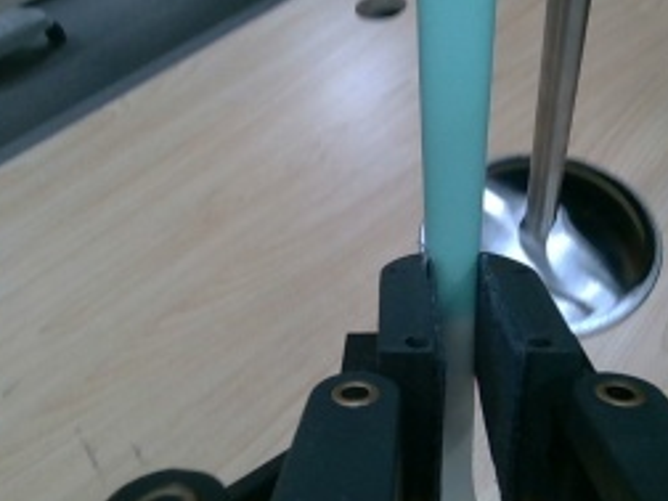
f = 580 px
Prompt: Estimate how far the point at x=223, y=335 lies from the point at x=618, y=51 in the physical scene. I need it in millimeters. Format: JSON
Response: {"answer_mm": 379}

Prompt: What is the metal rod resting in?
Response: A round, shiny metal container

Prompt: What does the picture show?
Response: A black gripper grasps a long teal object over a light wood-grain surface, with a metal rod in a shiny round container behind it.

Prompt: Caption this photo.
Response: A black gripper holds a teal and whitish stick above a wooden surface.

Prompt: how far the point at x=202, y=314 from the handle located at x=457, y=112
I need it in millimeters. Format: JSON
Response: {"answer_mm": 310}

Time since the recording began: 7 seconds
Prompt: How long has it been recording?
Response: 7 seconds

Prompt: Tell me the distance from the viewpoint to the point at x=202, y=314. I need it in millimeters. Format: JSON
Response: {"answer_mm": 370}

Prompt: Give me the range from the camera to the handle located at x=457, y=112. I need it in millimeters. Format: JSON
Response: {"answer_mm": 82}

